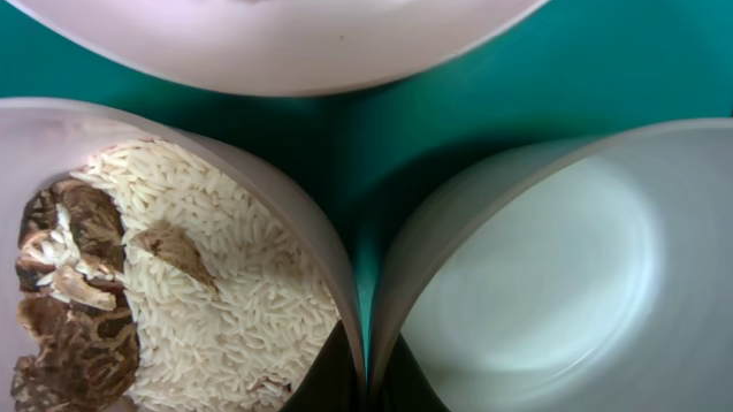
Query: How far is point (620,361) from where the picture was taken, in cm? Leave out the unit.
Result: 11.9
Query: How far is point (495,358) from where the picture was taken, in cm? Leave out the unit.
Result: 12.3
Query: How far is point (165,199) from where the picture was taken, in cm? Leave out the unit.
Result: 10.4
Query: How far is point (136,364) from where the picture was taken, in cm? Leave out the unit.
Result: 11.2
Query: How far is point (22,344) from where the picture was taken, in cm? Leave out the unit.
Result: 10.5
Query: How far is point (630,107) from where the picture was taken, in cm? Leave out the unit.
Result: 11.5
